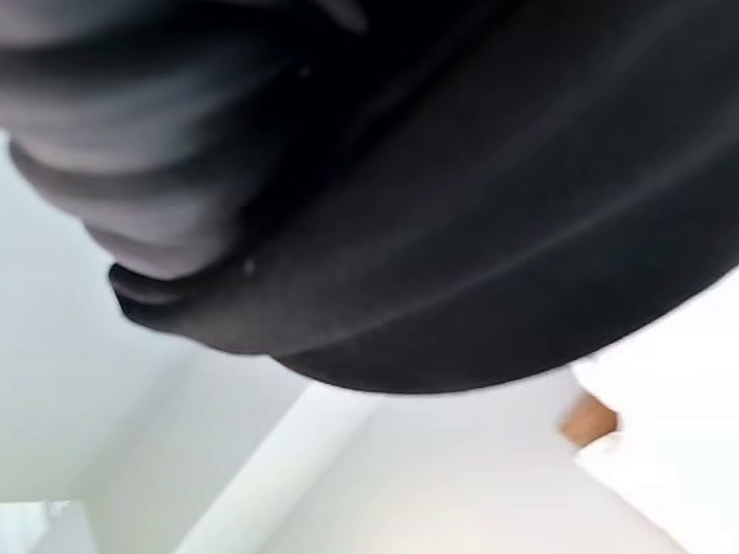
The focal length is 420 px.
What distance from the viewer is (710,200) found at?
58 millimetres

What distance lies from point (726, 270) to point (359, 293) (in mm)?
51

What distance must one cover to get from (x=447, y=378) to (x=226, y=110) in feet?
0.18

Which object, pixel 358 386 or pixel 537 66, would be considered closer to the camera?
pixel 537 66

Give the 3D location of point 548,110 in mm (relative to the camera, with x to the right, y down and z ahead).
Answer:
(20, -19, 51)

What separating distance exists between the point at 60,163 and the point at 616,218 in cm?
8.0

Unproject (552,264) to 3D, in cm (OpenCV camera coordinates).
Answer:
(2.6, -0.2, 6.4)

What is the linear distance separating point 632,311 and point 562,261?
13 millimetres

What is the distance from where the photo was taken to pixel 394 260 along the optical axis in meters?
0.06

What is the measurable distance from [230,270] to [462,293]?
4.0 cm

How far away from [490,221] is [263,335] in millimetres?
43

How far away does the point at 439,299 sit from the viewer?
0.226 ft

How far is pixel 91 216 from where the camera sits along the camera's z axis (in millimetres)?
68

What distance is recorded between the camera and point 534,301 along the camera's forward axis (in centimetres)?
6.7

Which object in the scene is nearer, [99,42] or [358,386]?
[99,42]

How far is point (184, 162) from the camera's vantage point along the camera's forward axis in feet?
0.20

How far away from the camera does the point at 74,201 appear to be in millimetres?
66

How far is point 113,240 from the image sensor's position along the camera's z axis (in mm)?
75

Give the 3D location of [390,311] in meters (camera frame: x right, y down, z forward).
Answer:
(0.003, 0.005, 0.065)

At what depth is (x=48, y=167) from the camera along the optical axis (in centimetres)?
6.4
